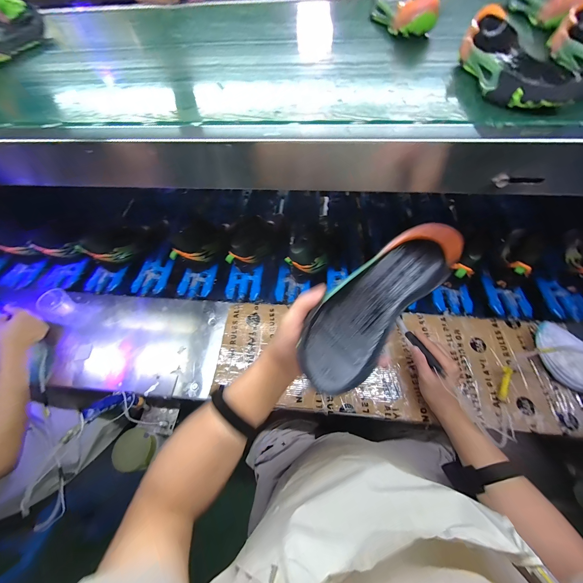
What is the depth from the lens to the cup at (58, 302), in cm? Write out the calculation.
Edge pixels: (35, 303), (75, 303)
Physical span parallel to the image plane ≈ 10.3 cm
Span in pixels = 75 - 35 = 40 px
Focal length ≈ 260 px
Distance = focal length · physical span / span in pixels = 260 · 10.3 / 40 = 67.0 cm
